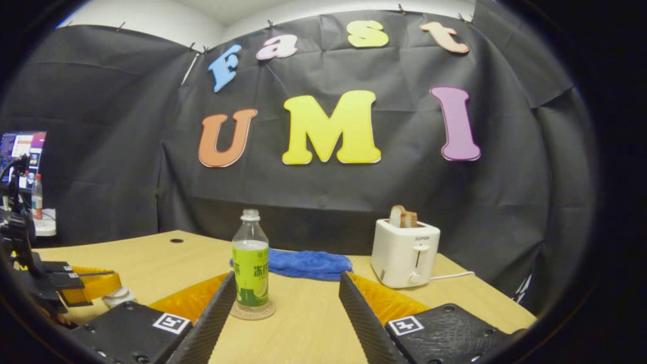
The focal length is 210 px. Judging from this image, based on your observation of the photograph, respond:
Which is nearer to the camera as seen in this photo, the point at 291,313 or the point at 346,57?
the point at 291,313

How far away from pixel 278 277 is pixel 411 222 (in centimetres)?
35.7

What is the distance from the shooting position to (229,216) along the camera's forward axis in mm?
836

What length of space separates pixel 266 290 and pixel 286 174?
1.875ft

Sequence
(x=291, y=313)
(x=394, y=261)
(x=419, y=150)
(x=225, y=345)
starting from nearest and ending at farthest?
(x=225, y=345) → (x=291, y=313) → (x=394, y=261) → (x=419, y=150)

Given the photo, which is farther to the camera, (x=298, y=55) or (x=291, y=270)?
(x=298, y=55)

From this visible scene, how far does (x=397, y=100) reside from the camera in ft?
2.40

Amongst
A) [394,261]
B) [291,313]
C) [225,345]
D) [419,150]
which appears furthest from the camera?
[419,150]

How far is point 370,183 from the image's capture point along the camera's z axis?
0.73 m

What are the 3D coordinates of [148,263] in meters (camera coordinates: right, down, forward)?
(-0.472, 0.246, 0.384)

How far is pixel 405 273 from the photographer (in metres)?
0.40

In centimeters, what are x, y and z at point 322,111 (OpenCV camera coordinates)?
(0.5, -32.1, 81.0)

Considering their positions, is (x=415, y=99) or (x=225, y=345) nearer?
(x=225, y=345)

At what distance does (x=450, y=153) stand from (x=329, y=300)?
642mm

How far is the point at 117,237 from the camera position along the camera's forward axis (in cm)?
65.9

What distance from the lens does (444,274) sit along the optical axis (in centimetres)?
45.1

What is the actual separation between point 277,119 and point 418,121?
570mm

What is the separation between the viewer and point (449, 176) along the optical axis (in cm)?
64.8

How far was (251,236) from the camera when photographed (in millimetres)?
289

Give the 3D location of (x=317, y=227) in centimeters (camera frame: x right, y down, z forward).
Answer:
(-1.9, 18.5, 75.2)

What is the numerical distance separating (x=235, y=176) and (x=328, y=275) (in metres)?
0.65

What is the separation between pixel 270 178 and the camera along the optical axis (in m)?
0.83

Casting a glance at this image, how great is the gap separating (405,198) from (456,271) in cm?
32.8
